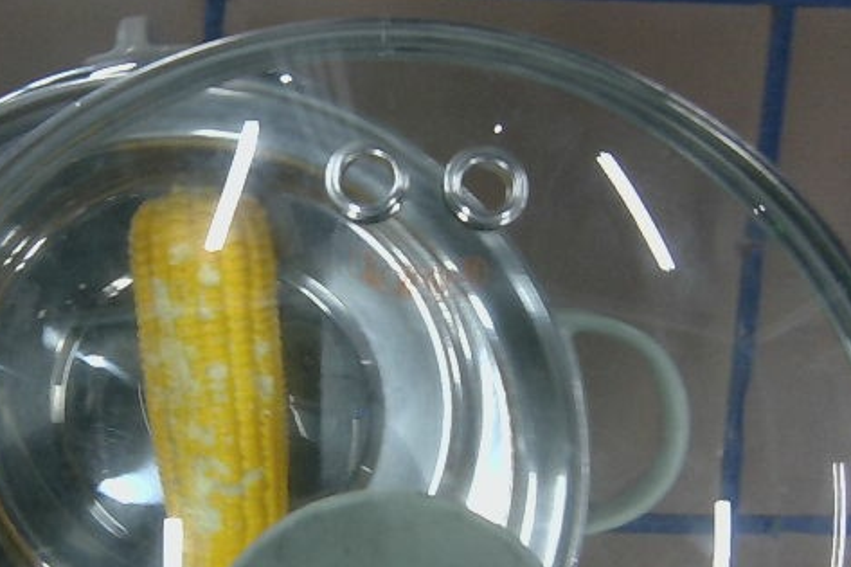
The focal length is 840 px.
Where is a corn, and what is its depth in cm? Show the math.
Pixel: (206, 303)
Opposite edges: (146, 402), (282, 389)
Apparent span = √((282 − 146)² + (402 − 389)²) = 137 px
Physical span ≈ 4.7 cm
Depth = focal length × physical span / apparent span = 840 × 4.7 / 137 = 28.8 cm
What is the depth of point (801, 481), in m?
0.391
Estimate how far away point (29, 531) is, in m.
0.265
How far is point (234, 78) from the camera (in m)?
0.185
